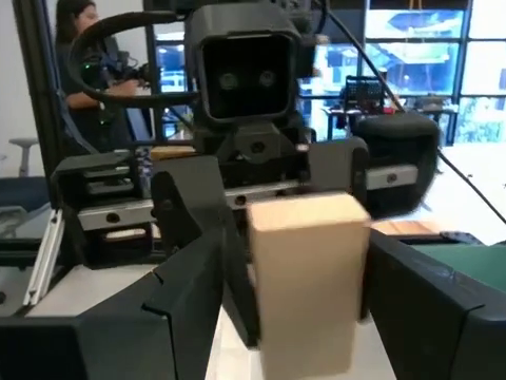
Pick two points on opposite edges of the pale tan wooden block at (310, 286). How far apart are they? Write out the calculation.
True size ~ 2.8 cm
Endpoints: (256, 292), (360, 282)
Apparent size = sqrt((360 - 256)**2 + (292 - 282)**2) = 104 px
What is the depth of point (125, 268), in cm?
58.4
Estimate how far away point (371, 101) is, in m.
3.473
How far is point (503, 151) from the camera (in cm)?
395.7
